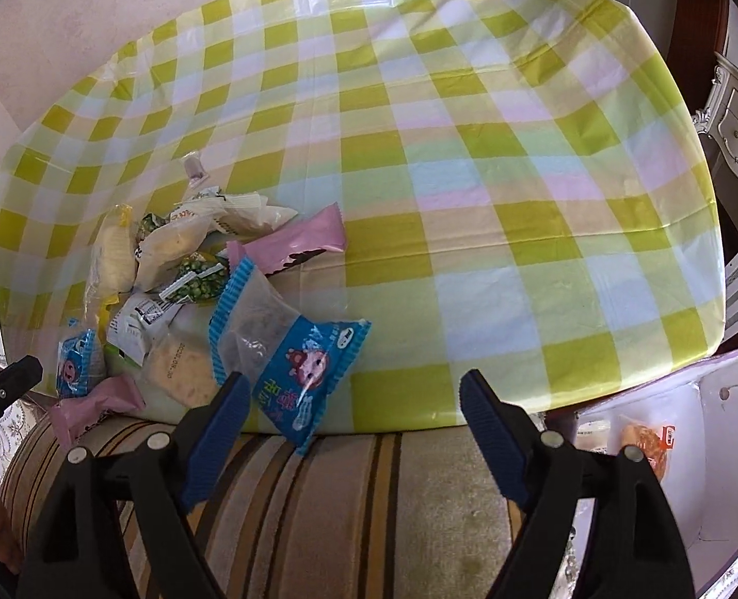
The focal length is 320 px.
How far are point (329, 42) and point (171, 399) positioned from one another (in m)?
0.505

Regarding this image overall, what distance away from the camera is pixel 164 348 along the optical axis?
0.592ft

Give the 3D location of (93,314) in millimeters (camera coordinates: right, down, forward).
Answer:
(-218, 14, 182)

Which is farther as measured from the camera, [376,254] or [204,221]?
[376,254]

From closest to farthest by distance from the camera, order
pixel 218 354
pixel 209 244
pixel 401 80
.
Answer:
pixel 218 354 < pixel 209 244 < pixel 401 80

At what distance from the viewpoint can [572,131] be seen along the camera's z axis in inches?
9.47

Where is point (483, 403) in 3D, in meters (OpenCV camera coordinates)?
(0.036, 0.033, 0.092)

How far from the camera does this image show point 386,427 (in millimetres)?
162

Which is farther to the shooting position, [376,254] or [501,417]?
[376,254]

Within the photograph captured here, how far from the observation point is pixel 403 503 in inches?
4.57

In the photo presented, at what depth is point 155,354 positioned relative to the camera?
0.179 metres

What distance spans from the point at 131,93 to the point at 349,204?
551 millimetres

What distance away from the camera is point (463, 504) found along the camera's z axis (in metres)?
0.115

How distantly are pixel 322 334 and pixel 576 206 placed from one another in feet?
0.713

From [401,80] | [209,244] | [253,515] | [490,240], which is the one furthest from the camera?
[401,80]

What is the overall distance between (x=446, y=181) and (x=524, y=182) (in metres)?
0.066

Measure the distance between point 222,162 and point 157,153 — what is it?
161 mm

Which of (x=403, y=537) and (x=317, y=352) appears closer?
(x=403, y=537)

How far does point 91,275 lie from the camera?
18.4 centimetres

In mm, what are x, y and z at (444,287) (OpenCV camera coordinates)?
(47, -7, 193)

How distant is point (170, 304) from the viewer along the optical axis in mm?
200

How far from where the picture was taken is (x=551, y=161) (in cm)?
23.3

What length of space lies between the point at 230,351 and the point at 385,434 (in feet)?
0.305
